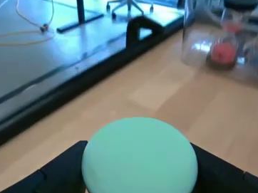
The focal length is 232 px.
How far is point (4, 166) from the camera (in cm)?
23.1
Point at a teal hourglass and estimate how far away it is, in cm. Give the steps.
Location: (139, 167)
Edge pixels: (83, 176), (196, 176)
Apparent size = 196 - 83 = 113 px
Real size ≈ 4.2 cm
Distance from the camera = focal length * real size / apparent size = 232 * 4.2 / 113 = 8.6 cm
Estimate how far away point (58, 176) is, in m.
0.070
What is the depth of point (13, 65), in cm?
211.1
